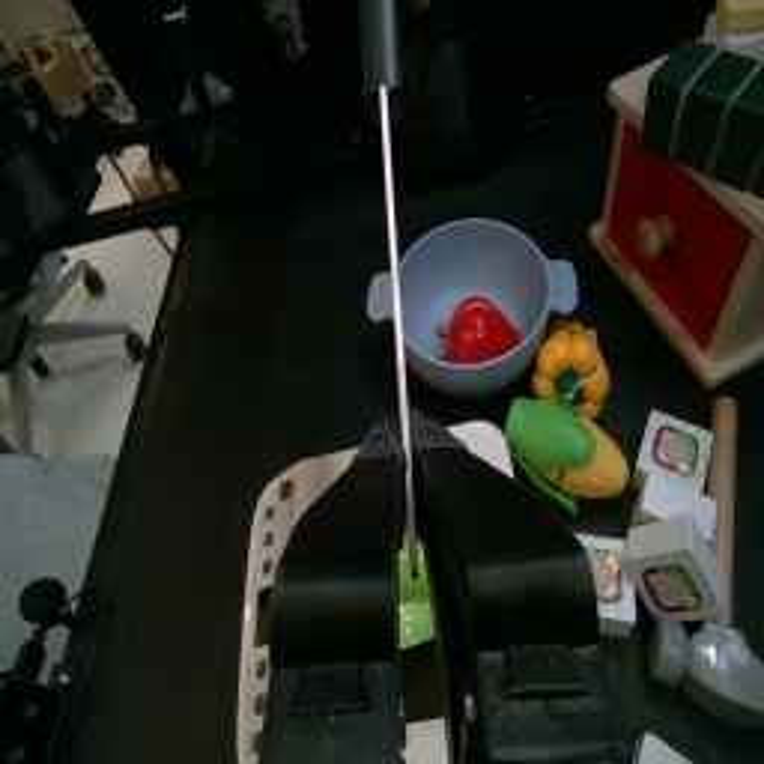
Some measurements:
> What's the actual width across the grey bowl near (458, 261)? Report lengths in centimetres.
11.8cm
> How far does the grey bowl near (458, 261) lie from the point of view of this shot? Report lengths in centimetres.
38.6cm
